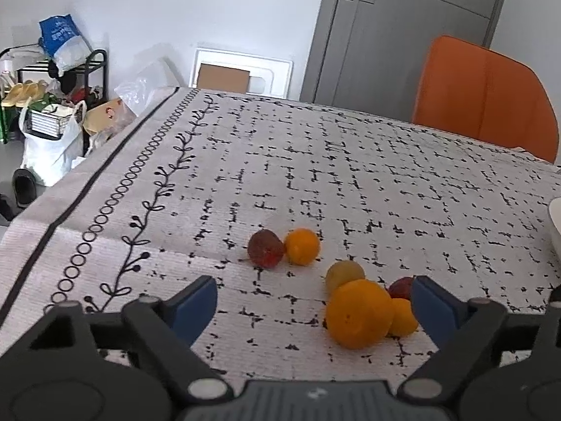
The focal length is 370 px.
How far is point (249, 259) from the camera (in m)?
0.243
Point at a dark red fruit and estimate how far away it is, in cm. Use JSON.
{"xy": [265, 248], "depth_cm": 23.4}
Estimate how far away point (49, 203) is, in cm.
23.6
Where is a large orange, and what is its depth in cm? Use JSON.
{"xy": [358, 319], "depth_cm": 18.9}
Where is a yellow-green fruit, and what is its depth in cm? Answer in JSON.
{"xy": [343, 274], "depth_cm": 22.4}
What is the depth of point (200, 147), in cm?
36.3
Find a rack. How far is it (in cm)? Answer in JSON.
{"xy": [104, 79], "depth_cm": 158.9}
